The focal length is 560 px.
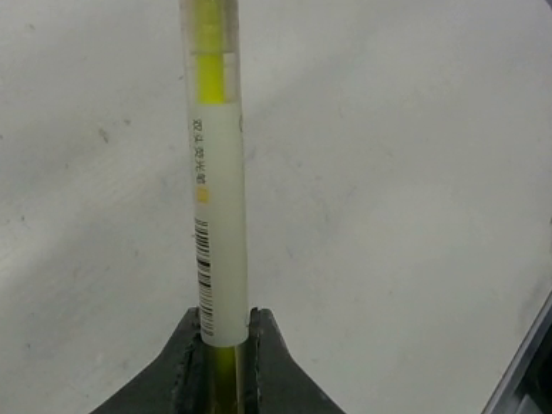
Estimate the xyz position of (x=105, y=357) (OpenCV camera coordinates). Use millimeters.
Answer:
(-77, 68, 247)

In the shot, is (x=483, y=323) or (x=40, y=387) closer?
(x=40, y=387)

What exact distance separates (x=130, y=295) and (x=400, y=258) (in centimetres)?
17.3

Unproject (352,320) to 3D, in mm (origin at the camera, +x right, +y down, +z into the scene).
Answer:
(44, 66, 318)

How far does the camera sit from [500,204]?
41.6 cm

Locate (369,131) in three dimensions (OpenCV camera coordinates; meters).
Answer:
(0.062, -0.050, 0.372)

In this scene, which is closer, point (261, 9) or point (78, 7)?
point (78, 7)

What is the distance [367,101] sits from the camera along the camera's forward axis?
15.01 inches

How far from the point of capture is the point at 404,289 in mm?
345

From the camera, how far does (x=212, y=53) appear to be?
3.64 inches

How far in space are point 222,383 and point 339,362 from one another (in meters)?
0.20

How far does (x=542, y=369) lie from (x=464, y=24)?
0.28 meters

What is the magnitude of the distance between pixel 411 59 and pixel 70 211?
277 mm

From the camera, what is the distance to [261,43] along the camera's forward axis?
13.82 inches

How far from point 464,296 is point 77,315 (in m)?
0.25

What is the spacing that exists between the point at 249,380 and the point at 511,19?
49.3cm

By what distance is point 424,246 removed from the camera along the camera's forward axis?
14.34 inches

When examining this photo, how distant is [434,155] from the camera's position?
39.7cm

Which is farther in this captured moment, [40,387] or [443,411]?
[443,411]

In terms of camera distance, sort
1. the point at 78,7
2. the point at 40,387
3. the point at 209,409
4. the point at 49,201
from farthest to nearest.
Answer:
the point at 78,7 > the point at 49,201 > the point at 40,387 > the point at 209,409

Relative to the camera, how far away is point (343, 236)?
334 millimetres

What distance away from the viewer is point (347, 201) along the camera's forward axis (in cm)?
34.4

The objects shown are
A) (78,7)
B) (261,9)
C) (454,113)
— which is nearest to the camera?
(78,7)
